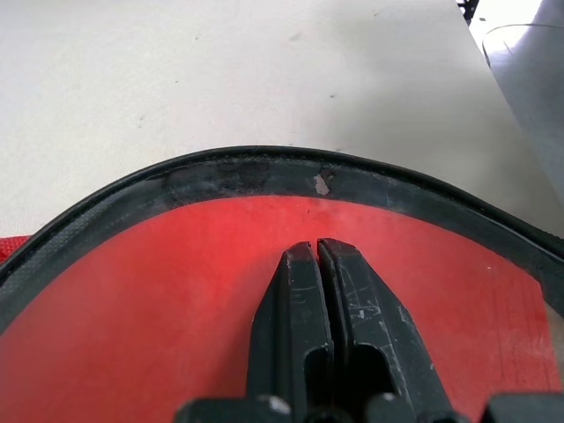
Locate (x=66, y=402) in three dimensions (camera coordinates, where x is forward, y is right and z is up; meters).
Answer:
(0.090, -0.057, -0.050)

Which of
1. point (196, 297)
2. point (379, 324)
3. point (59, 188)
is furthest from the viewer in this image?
point (59, 188)

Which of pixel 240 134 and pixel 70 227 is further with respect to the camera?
pixel 240 134

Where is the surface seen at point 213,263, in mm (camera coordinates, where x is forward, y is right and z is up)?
(109, -22, -16)

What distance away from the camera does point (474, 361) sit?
93 millimetres

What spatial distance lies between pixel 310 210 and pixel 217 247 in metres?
0.034

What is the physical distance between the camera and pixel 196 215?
0.384 ft

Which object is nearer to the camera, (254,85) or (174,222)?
(174,222)

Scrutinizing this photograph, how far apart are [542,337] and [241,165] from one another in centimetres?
10.8

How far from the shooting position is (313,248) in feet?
0.354

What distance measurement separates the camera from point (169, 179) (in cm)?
12.5

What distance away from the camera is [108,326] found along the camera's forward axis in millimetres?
98

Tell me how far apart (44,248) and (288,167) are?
0.086 meters

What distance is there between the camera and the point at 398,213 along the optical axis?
0.119 meters

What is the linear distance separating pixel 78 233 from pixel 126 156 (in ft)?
0.174

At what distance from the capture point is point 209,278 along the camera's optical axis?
0.107 meters

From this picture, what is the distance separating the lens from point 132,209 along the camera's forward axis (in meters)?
0.120
